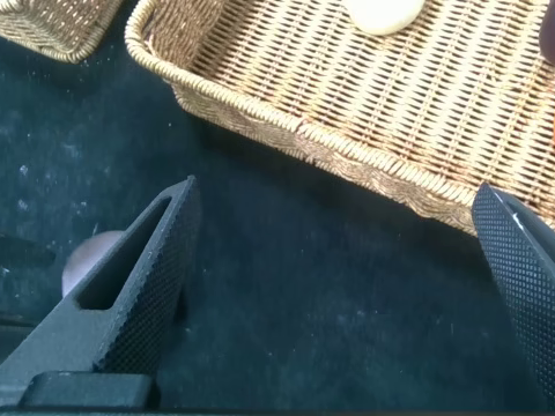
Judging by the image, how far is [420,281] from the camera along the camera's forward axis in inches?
9.23

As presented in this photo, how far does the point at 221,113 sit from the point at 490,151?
0.599 ft

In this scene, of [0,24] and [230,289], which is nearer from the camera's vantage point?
[230,289]

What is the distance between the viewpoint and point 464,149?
0.241 m

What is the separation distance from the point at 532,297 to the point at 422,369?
0.541ft

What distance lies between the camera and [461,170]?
9.42 inches

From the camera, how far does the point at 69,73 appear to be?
1.099 feet

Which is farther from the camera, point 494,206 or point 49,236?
point 49,236

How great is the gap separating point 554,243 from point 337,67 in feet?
0.730

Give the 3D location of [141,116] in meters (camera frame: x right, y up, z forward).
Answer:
(-0.108, 0.073, 0.310)

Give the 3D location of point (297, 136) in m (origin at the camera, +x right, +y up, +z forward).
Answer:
(0.013, 0.044, 0.232)

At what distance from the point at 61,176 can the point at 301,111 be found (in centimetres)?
19.9

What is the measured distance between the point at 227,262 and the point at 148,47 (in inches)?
5.86

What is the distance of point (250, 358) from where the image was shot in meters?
0.251

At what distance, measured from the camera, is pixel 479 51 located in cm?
25.3

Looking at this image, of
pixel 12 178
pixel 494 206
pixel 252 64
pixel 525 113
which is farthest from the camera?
pixel 12 178

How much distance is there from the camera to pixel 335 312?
0.798 feet

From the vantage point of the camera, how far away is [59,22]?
302mm

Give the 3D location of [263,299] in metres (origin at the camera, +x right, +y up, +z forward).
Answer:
(-0.009, -0.063, 0.257)

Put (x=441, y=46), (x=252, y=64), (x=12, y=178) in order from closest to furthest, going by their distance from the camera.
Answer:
(x=441, y=46)
(x=252, y=64)
(x=12, y=178)

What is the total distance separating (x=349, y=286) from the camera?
245 millimetres

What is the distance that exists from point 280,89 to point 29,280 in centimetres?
24.0

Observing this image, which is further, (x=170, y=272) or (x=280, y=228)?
(x=280, y=228)
